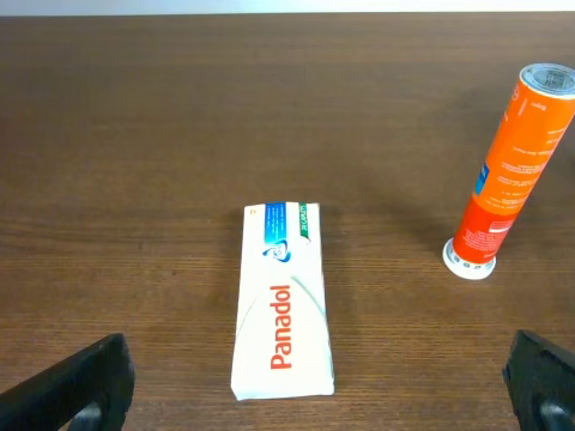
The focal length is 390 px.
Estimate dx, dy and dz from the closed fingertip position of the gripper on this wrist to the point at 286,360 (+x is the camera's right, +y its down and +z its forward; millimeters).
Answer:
(-8, 40, 103)

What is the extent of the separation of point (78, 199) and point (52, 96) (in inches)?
7.20

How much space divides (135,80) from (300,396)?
0.39 metres

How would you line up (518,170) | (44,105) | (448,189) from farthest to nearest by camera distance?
(44,105)
(448,189)
(518,170)

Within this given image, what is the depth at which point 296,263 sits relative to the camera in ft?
0.77

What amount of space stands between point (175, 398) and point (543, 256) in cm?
25.3

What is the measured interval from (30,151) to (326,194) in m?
0.28

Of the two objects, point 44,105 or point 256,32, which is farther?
point 256,32

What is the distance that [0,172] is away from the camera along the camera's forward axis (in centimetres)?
36.0

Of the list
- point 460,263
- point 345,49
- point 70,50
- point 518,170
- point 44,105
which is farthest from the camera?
point 70,50

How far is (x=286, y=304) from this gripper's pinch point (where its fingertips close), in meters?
0.12

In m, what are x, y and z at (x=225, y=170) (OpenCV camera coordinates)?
(-0.052, -0.038, 0.340)

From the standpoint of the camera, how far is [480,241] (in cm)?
22.6

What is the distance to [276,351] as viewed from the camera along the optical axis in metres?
0.20

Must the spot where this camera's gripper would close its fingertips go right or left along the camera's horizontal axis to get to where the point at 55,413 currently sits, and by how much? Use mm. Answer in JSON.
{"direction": "left", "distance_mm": 49}

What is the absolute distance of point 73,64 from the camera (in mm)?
492

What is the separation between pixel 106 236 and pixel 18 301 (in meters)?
0.07

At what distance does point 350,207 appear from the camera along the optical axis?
0.988ft

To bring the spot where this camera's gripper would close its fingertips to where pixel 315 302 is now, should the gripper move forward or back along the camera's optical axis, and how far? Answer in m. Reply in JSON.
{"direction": "forward", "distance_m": 0.124}

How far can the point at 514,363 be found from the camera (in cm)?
8.8

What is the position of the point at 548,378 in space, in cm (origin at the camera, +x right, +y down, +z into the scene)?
(5.3, 3.3, 7.4)

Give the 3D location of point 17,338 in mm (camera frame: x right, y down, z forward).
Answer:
(-164, 75, 251)

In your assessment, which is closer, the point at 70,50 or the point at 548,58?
the point at 548,58

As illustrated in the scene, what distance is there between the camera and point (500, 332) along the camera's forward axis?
22.4cm

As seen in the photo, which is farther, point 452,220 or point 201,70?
point 201,70

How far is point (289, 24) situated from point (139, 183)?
0.33 m

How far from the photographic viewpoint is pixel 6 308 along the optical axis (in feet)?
0.87
